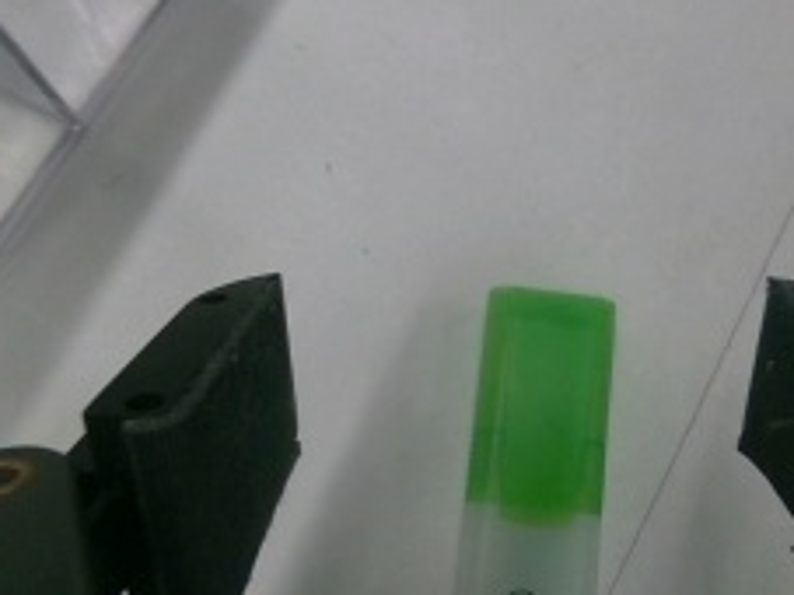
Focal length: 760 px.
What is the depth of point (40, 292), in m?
0.147
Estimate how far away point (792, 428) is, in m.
0.099
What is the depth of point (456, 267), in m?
0.151
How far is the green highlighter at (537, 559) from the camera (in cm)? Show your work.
True size ≈ 2.3 cm
Endpoints: (460, 553), (596, 564)
Size in pixels = √((596 − 460)² + (564 − 553)²) = 136 px
Distance from the camera = focal length × true size ÷ size in pixels = 760 × 2.3 ÷ 136 = 12.9 cm
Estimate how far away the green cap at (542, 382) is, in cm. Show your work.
True size ≈ 4.0 cm
Endpoints: (533, 523), (549, 293)
Size in pixels = √((549 − 533)² + (523 − 293)²) = 231 px
Distance from the camera = focal length × true size ÷ size in pixels = 760 × 4.0 ÷ 231 = 13.2 cm
